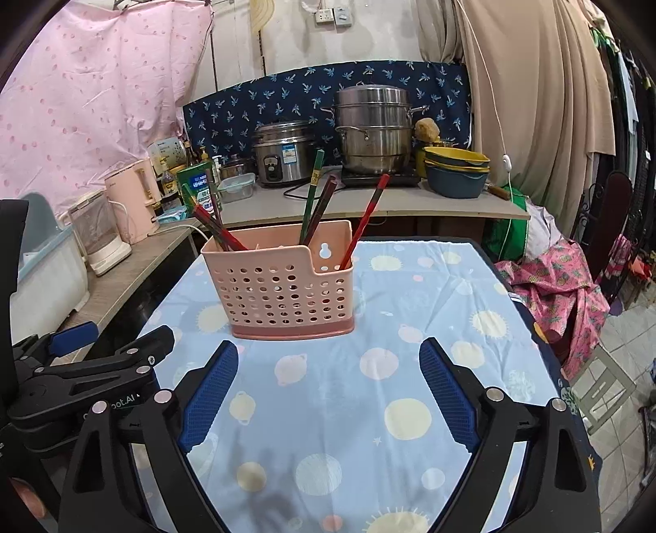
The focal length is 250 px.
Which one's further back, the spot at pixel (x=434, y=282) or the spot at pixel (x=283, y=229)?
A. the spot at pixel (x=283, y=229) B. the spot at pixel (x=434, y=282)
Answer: B
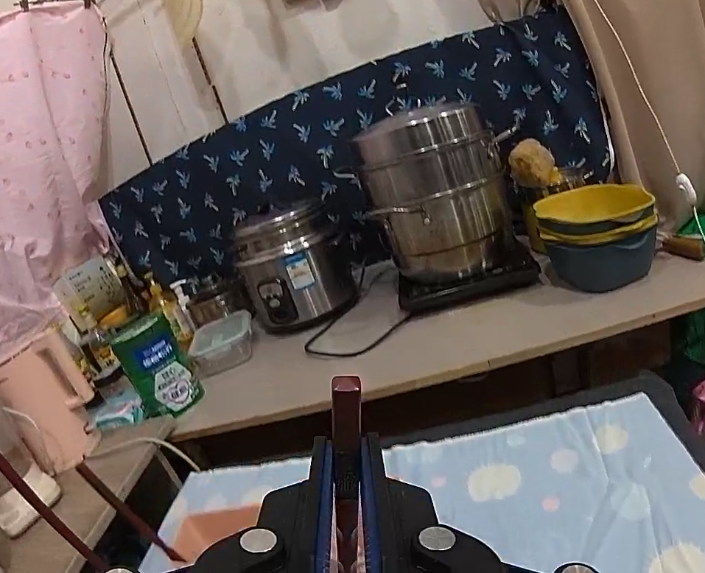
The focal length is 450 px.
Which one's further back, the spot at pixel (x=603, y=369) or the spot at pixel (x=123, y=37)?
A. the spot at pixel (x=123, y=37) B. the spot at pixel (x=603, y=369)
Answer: A
